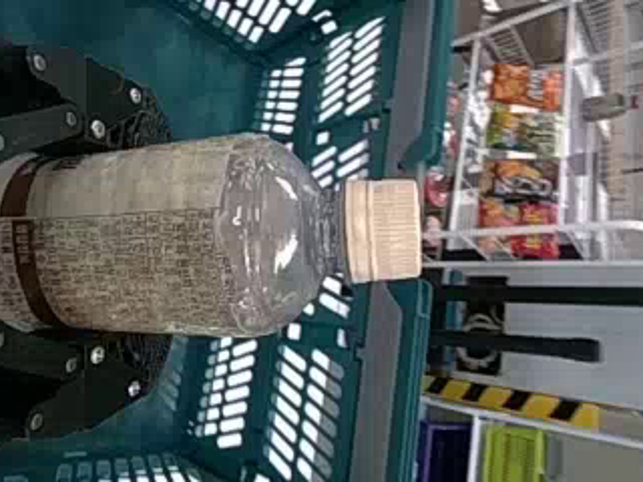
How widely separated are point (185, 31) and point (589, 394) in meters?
1.911

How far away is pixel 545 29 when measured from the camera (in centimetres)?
176.4

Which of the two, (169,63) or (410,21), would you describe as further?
(169,63)

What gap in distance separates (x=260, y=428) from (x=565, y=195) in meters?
0.980

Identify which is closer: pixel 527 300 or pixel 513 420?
pixel 527 300

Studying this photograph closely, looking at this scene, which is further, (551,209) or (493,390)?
(493,390)

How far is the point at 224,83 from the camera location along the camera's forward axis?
0.474 metres

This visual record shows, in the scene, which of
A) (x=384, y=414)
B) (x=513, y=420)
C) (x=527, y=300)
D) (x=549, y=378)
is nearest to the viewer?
(x=384, y=414)

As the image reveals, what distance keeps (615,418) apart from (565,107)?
1247 mm

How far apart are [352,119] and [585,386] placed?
181.8 cm

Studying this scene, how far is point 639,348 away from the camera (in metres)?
1.615

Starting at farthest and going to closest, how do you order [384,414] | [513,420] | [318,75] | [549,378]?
[549,378] > [513,420] > [318,75] > [384,414]

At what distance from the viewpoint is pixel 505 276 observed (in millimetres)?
1720

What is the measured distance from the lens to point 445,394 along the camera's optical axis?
204.3cm

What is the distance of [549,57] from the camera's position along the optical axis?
6.122ft

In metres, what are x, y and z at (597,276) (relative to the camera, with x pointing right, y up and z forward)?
(1.017, -0.130, 1.571)

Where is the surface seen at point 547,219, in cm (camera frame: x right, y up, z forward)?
(65.5, 6.1, 124.4)

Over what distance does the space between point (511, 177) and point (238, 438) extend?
119.5cm

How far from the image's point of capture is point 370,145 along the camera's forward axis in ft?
1.136

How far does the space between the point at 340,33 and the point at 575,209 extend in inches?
37.98

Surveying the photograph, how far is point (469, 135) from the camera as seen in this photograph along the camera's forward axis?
1.371 meters

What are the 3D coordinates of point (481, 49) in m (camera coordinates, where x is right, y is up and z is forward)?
(0.512, 0.616, 1.377)

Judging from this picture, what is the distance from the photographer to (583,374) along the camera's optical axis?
1.718 m
